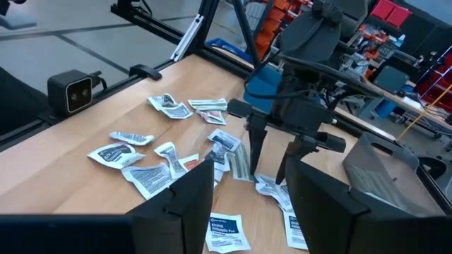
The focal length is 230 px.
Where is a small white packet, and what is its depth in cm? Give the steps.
Pixel: (137, 140)
Endpoints: (110, 136), (151, 141)
Span in pixels = sqrt((151 - 110)^2 + (141 - 136)^2) = 41 px
True span ≈ 5.4 cm
Distance = focal length * true span / span in pixels = 230 * 5.4 / 41 = 30.3 cm
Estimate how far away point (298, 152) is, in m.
0.332
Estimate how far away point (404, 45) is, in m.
3.649
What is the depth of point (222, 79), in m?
0.613
